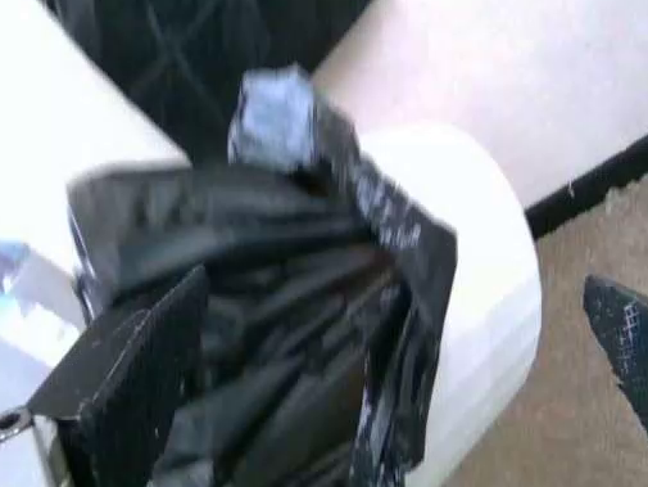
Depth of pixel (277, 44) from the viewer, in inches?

19.1

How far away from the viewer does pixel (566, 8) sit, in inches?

18.4

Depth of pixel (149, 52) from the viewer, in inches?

19.7

